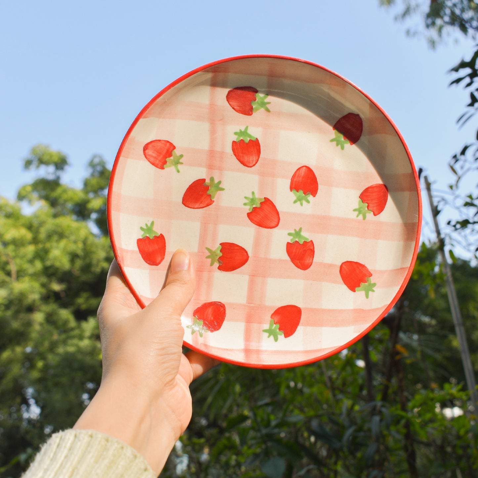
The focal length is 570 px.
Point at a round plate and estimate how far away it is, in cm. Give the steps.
Position in the image: (268, 208)
Edge pixels: (153, 98), (380, 318)
Size in pixels = √((380 - 153)² + (318 - 98)²) = 316 px
True size ≈ 21.0 cm
Distance = focal length × true size / size in pixels = 570 × 21.0 / 316 = 37.9 cm
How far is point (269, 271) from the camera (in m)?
0.390
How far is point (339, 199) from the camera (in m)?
0.385
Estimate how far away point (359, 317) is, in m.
0.377
